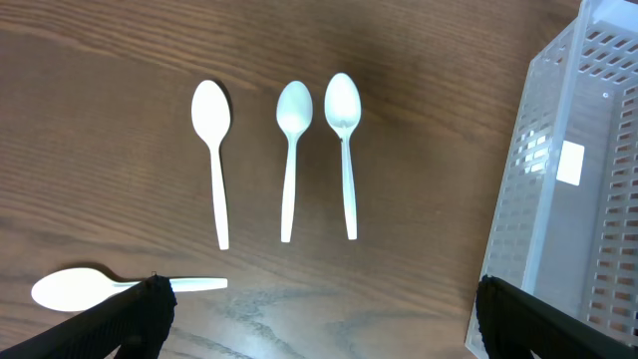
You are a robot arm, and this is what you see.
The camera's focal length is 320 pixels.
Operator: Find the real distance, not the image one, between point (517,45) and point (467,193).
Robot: 0.187 m
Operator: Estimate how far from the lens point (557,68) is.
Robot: 0.299 m
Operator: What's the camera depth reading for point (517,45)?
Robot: 0.367 m
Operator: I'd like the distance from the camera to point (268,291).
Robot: 0.311 m
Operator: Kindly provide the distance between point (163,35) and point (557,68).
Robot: 0.399 m
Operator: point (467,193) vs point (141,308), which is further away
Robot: point (467,193)
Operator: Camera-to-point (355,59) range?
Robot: 0.355 m
